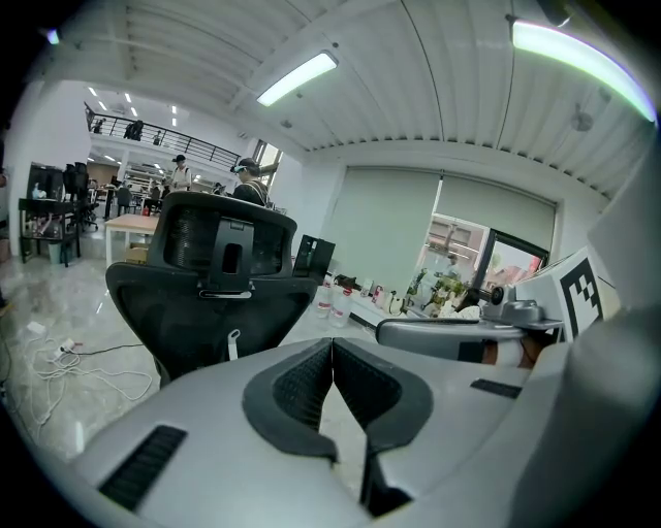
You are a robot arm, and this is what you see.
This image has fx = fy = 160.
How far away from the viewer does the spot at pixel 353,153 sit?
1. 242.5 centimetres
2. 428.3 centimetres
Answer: 1
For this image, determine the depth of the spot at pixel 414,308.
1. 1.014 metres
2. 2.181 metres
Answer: 2
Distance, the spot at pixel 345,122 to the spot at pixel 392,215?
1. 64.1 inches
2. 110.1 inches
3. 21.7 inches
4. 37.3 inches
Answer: 1
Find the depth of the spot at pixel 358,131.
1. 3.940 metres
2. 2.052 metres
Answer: 2
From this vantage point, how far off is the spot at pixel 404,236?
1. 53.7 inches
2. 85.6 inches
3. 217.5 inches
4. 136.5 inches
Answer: 2
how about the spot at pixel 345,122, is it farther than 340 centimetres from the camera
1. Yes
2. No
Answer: 2
